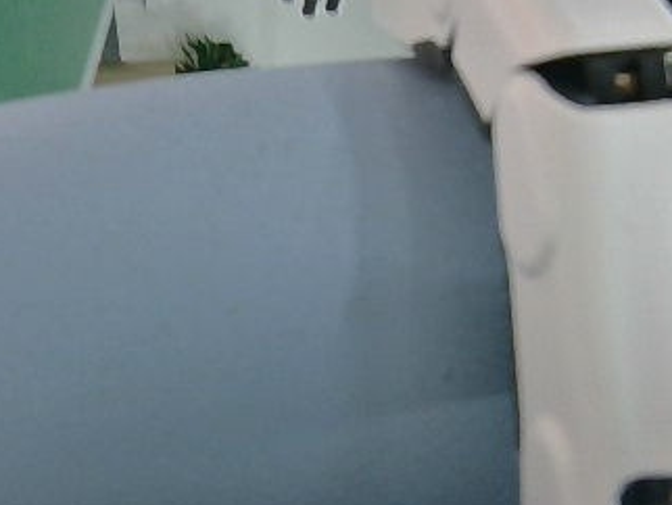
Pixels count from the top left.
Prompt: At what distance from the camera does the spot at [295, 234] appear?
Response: About 0.112 m

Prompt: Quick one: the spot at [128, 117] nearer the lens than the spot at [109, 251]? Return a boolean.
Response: False

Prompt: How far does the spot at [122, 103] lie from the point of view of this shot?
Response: About 0.143 m

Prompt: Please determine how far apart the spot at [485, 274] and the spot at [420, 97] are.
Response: About 0.024 m

